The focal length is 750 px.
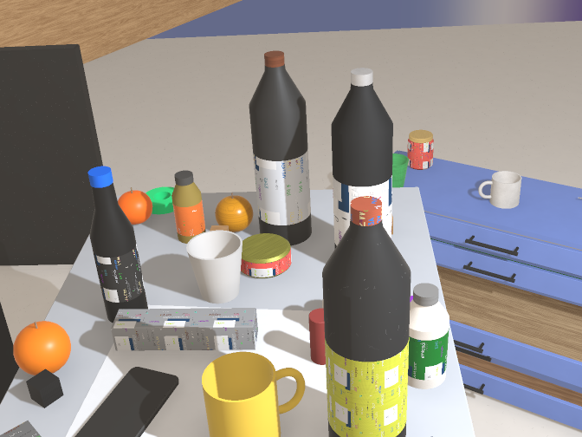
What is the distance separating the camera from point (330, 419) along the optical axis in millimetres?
830

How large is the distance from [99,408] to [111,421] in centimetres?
3.0

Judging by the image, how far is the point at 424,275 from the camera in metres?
1.148

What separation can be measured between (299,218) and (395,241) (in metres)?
0.162

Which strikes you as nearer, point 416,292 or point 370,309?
point 370,309

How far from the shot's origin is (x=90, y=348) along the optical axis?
40.90 inches

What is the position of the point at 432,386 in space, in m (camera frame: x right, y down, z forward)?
(0.175, 0.208, 0.934)

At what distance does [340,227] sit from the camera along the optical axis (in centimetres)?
112.9

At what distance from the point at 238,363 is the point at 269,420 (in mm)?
79

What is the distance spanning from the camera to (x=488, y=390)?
2.076m

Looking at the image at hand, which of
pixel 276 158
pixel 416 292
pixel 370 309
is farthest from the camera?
pixel 276 158

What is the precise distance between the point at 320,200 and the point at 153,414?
1.886 ft

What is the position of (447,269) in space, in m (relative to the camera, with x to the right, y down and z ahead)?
(0.478, 0.155, 2.304)

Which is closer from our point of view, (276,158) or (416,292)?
(416,292)

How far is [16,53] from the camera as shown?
241.2 centimetres

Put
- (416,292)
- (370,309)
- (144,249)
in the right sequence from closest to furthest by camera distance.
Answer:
(370,309), (416,292), (144,249)

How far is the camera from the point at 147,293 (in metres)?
1.145

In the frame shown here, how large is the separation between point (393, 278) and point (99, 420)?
421 millimetres

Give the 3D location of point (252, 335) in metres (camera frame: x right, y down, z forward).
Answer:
(-0.051, 0.155, 1.003)

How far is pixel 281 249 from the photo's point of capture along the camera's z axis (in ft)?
3.832

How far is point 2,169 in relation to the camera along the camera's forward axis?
8.615 ft

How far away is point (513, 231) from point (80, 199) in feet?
4.909
